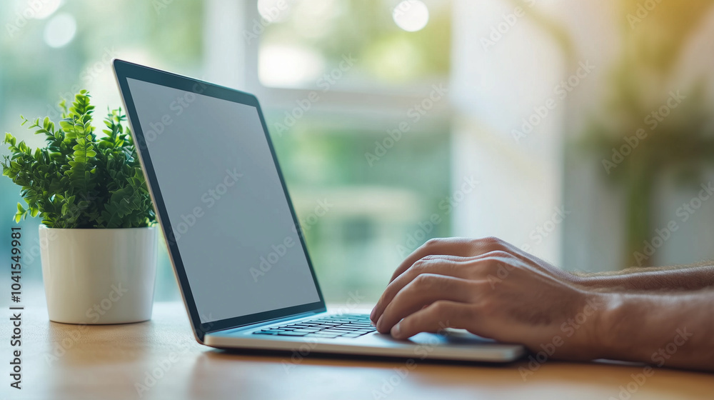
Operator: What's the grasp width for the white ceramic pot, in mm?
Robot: 110 millimeters.
